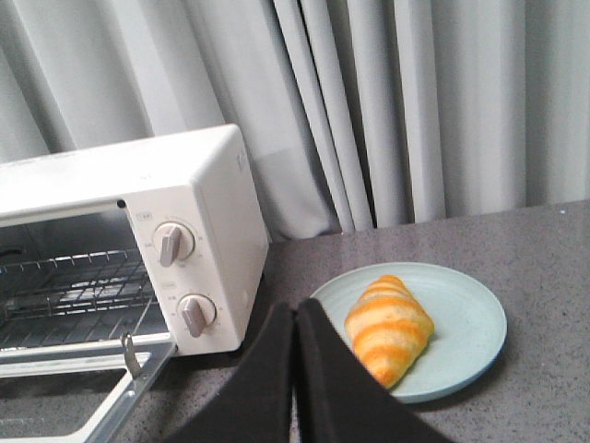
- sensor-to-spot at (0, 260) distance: 58.5 cm
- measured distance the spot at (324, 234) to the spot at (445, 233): 18.7 cm
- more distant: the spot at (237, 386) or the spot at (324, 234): the spot at (324, 234)
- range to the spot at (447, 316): 46.3 cm
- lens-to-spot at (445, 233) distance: 63.4 cm
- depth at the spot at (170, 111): 65.0 cm
